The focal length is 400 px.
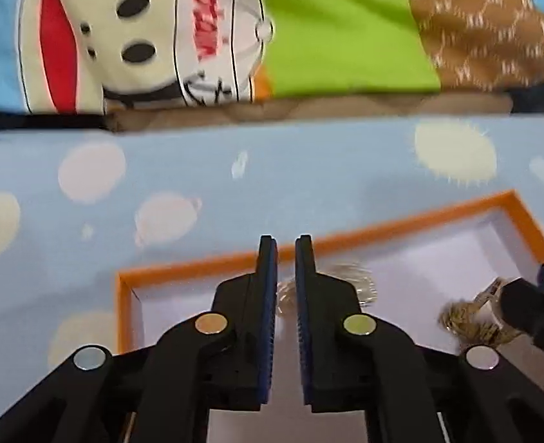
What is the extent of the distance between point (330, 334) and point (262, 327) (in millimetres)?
15

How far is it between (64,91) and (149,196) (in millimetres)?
140

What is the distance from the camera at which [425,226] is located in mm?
188

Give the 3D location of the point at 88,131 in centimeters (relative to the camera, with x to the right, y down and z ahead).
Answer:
(-15.5, -7.0, 30.2)

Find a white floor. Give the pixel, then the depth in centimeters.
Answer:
(435, 267), 19.3 centimeters

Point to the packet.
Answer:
[365,284]

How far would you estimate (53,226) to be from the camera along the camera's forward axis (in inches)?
8.20

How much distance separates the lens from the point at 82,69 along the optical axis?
0.27 m

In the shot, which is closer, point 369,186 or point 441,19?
point 369,186

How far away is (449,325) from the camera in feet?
0.58

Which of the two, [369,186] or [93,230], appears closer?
[93,230]

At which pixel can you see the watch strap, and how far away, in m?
(467, 320), 0.171 m

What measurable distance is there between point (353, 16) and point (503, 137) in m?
0.16

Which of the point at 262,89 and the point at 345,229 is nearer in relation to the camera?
the point at 345,229

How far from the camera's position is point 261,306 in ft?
0.30

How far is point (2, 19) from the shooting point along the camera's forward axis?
0.792 feet

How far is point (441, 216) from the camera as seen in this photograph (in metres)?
0.19

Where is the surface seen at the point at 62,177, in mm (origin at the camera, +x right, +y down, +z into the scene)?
(-134, -23, 228)

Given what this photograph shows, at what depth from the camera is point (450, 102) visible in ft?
1.05

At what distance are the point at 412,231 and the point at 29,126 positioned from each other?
0.30m
